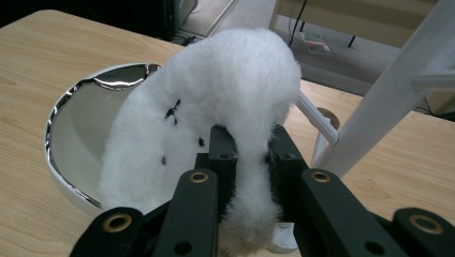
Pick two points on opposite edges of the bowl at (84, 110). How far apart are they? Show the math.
Physical size: about 9.8 cm
Edge pixels: (63, 194), (113, 66)
Size in pixels = sqrt((113 - 63)^2 + (194 - 66)^2) = 137 px
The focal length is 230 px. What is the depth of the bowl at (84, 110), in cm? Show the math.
Depth = focal length * physical size / size in pixels = 230 * 9.8 / 137 = 16.5 cm
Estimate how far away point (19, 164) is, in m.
0.245
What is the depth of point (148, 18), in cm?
130.0
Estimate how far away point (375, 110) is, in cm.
11.4
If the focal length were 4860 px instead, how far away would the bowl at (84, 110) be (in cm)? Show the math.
Depth = focal length * physical size / size in pixels = 4860 * 9.8 / 137 = 347.6 cm
